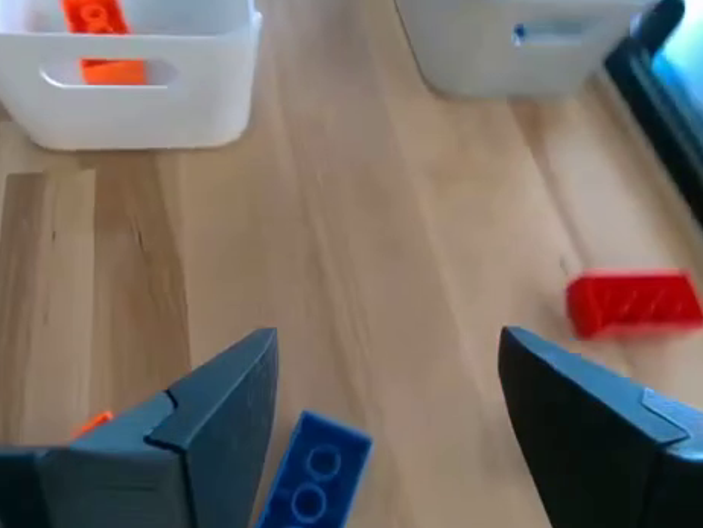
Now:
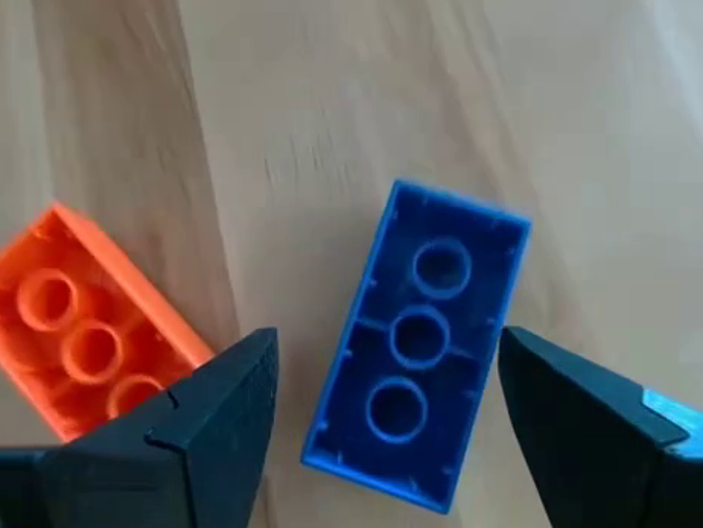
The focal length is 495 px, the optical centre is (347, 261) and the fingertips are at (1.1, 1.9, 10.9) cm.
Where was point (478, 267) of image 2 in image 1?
[344, 462]
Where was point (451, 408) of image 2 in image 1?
out of view
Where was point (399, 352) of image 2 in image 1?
[297, 511]
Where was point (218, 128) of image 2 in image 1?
[201, 339]
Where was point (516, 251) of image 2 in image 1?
[364, 455]
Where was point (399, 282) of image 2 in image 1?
[299, 469]
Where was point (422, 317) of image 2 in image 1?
[311, 490]
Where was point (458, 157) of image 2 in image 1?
[341, 392]
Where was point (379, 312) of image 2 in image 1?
[288, 486]
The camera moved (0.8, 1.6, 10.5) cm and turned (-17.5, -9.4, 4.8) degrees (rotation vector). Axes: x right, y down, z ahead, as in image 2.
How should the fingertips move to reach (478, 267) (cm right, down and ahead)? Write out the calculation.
Match in image 1: (344, 462)
Lens distortion: small
Without the rotation = (344, 462) rotated by (17.5, 9.4, -4.8) degrees = (434, 299)
Disparity in x = 434 − 478 = -44 px
Pixels from centre = 434 − 347 = 87 px
Depth = (focal length × move right − pixels from centre × move ahead) / disparity = (495 × 0.8 − 87 × 10.5) / (-44) = (396 − 913.5) / (-44) = -517.5 / (-44) = 11.8 cm
Right of the camera = (x − centre x) × depth / focal length = (478 − 347) × 11.8 / 495 = 3.1 cm
Down from the camera = (y − centre y) × depth / focal length = (267 − 261) × 11.8 / 495 = 0.1 cm
Offset = (right, down, depth) − fingertips = (3.1, 0.1, 11.8) − (1.1, 1.9, 10.9) = (2.0, -1.8, 0.9) cm
Between the fingers? maybe
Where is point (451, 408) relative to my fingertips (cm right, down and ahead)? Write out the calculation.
Match in image 1: out of view, so can't triangulate
Depth ≈ 10.5 cm
Right of the camera = (x − centre x) × depth / focal length = (451 − 347) × 10.5 / 495 = 2.2 cm
Down from the camera = (y − centre y) × depth / focal length = (408 − 261) × 10.5 / 495 = 3.1 cm
Offset = (right, down, depth) − fingertips = (2.2, 3.1, 10.5) − (1.1, 1.9, 10.9) = (1.1, 1.2, -0.4) cm
Between the fingers? maybe
